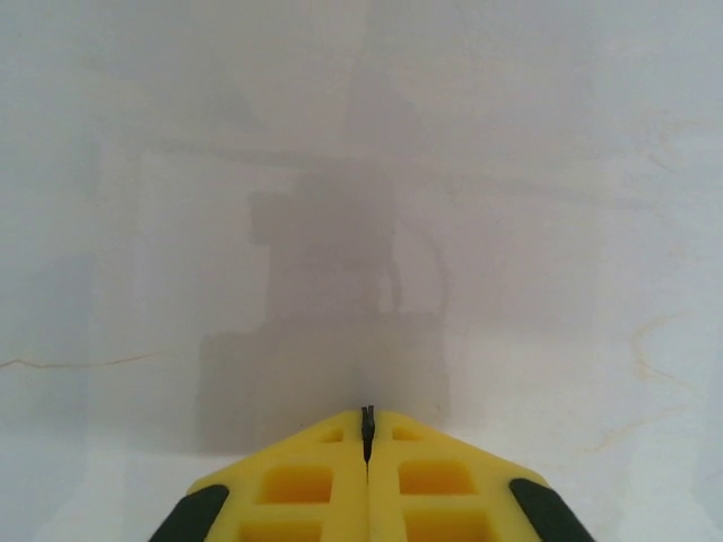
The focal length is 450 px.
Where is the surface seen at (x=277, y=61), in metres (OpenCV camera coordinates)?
(-0.017, -0.042, 0.089)

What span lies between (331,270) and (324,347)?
0.017m

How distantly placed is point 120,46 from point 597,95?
99 mm

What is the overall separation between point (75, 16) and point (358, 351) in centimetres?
8.7

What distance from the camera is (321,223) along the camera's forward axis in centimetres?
9.3

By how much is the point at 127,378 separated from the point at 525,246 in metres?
0.090

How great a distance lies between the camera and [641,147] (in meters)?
0.097

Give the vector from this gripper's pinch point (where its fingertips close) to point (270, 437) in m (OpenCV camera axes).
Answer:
(-0.022, 0.002, 0.003)

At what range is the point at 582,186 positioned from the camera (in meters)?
0.097

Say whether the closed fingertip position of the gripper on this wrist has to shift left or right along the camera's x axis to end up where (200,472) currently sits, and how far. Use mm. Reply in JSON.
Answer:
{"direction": "left", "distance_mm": 37}

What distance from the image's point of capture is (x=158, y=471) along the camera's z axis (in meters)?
0.095

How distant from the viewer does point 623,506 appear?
10.6cm

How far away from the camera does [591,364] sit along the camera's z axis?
10.1 cm

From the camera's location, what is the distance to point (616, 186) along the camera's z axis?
0.098 metres

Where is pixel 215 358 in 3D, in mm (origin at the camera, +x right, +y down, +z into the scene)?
(-31, 19, 94)

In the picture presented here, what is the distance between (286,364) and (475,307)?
4.3cm

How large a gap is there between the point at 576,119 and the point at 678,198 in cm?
3.0

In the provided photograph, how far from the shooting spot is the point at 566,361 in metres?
0.101

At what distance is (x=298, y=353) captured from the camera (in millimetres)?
95

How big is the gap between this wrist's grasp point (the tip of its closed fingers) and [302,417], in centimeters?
1.5

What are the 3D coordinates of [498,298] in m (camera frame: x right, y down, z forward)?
(0.030, 0.006, 0.098)
